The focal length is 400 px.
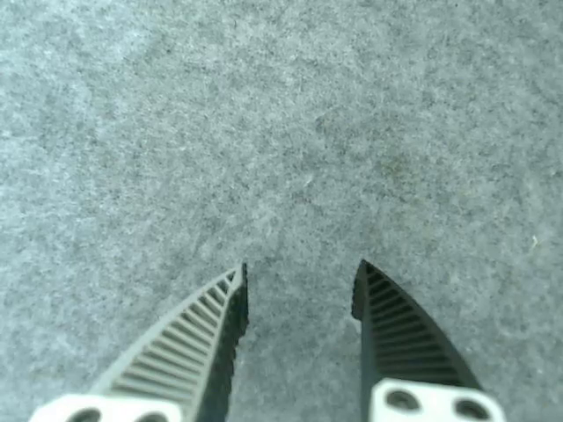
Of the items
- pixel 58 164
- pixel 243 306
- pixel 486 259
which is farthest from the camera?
pixel 486 259

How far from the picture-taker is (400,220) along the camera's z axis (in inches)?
6.28

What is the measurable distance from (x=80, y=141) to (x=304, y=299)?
0.322ft

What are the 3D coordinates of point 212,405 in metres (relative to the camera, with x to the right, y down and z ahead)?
(-0.014, 0.040, 0.083)

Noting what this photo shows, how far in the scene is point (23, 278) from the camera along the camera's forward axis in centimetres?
13.1

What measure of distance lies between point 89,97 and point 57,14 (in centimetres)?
3.3

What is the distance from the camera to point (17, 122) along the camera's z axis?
0.448 ft

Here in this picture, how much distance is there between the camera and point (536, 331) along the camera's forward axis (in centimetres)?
16.5

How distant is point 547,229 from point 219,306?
15.0cm

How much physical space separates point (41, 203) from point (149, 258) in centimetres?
4.0

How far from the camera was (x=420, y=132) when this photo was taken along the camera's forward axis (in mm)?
167

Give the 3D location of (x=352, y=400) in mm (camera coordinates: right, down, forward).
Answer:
(27, 70, 147)

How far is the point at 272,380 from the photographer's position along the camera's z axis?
0.467 ft

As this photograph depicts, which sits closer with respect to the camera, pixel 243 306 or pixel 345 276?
pixel 243 306

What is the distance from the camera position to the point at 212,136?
0.15 m

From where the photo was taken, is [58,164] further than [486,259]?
No

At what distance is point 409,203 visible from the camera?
6.35 inches

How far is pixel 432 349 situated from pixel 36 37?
0.16 metres

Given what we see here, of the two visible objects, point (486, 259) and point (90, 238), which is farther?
point (486, 259)

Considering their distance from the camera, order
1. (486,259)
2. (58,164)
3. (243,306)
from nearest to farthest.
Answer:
(243,306)
(58,164)
(486,259)

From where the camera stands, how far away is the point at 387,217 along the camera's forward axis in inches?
6.24

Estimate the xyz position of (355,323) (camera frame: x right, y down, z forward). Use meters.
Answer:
(0.029, 0.042, 0.150)

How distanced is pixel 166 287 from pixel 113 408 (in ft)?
0.23
